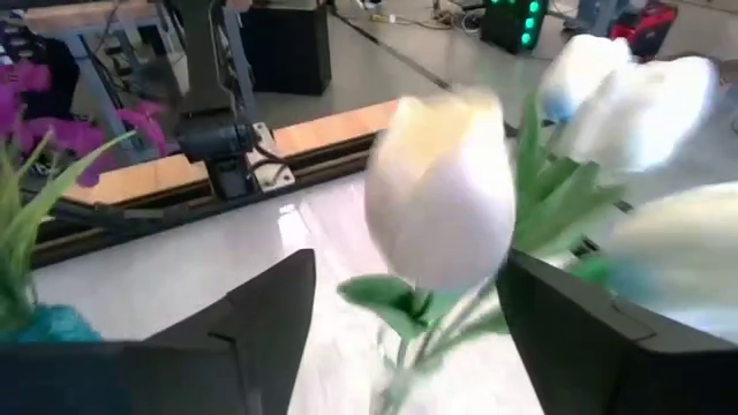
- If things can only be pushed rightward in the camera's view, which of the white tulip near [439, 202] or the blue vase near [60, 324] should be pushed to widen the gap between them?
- The white tulip
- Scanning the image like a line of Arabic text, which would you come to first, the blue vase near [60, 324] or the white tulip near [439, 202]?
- The white tulip
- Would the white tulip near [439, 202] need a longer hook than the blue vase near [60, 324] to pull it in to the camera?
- No
